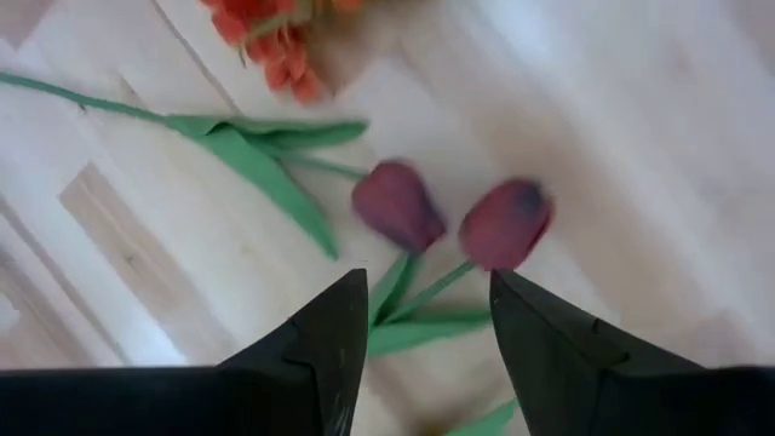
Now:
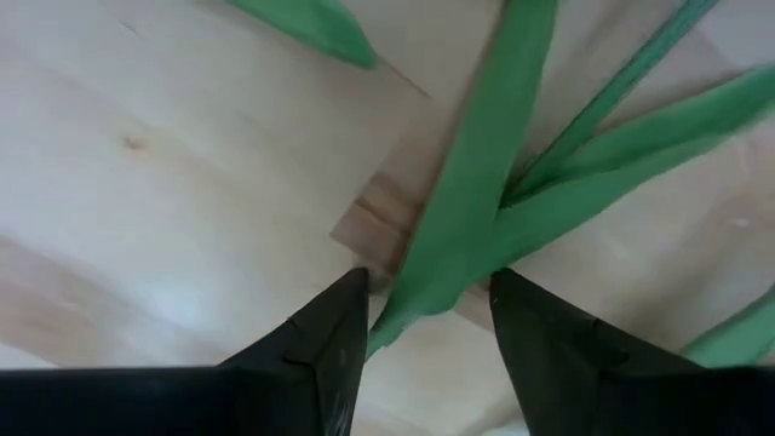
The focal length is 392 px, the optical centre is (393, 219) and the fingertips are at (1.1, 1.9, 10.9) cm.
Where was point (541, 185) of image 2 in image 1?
[396, 321]
